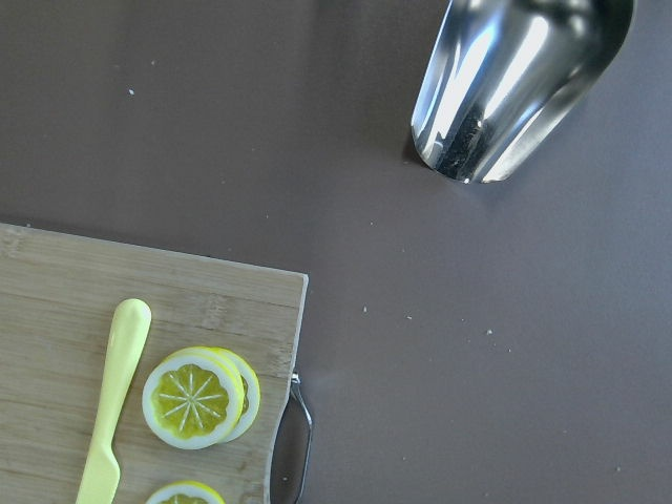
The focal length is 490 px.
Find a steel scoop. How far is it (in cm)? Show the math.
Location: (515, 62)
Edge pixels: (433, 52), (577, 100)
Apparent size = sqrt((577 - 433)**2 + (100 - 52)**2) = 152 px
Actual size ~ 8.7 cm
Depth = focal length * actual size / apparent size = 490 * 8.7 / 152 = 28.0 cm
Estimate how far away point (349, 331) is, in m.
0.31
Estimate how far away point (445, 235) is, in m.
0.31
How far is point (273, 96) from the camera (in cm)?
31.0
